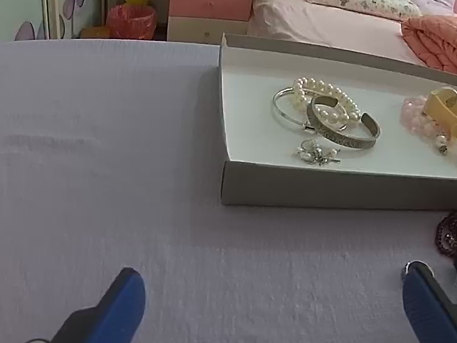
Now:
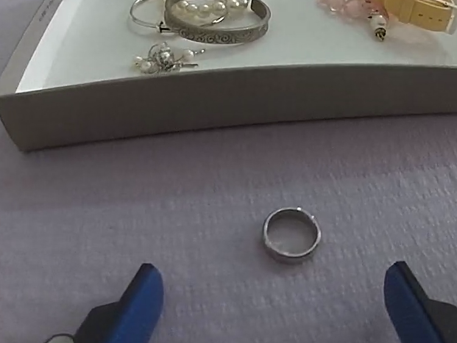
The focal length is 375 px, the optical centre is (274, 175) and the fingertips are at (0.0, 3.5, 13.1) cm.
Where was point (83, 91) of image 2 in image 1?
[279, 171]
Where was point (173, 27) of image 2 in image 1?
[318, 128]
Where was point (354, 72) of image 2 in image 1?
[435, 182]
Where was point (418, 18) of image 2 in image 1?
out of view
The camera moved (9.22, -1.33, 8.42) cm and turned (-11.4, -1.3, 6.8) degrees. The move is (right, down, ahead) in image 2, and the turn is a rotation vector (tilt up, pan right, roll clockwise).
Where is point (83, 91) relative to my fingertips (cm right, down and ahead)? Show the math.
Same point in image 1: (279, 171)
Lens distortion: too large to triangulate
Estimated depth ~ 13.2 cm
Right of the camera ~ -7.6 cm
Down from the camera ~ -3.3 cm
Offset = (right, down, depth) - fingertips = (-7.6, -3.3, 13.2) - (0.0, 3.5, 13.1) = (-7.6, -6.8, 0.1) cm
If I closed now, would that point be between the fingertips? no
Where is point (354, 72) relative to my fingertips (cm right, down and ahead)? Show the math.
Same point in image 1: (435, 182)
Lens distortion: too large to triangulate
Estimated depth ~ 15.4 cm
Right of the camera ~ 3.4 cm
Down from the camera ~ -4.4 cm
Offset = (right, down, depth) - fingertips = (3.4, -4.4, 15.4) - (0.0, 3.5, 13.1) = (3.4, -7.9, 2.3) cm
If I closed now, would that point be between the fingertips? no
